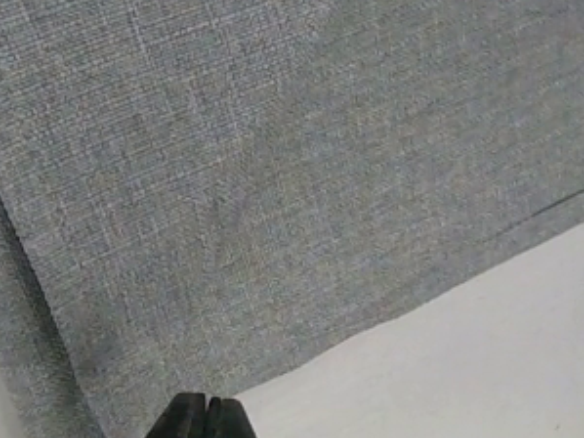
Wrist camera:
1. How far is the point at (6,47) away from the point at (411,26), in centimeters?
9.7 centimeters
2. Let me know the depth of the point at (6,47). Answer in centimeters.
14.7 centimeters
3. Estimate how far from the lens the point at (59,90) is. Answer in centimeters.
15.5 centimeters
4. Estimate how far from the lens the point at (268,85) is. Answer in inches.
7.1 inches
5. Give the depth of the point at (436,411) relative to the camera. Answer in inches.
10.1 inches
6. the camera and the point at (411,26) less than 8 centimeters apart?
no
